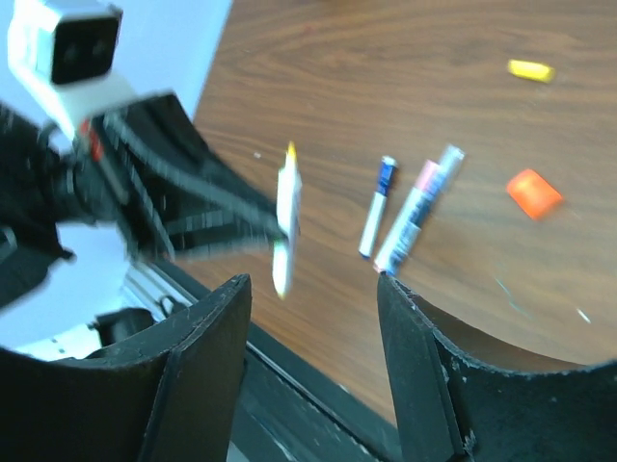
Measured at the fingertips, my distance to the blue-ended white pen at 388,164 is twenty-eight centimetres.
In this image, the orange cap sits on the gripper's right.
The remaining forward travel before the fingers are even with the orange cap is fifteen centimetres.
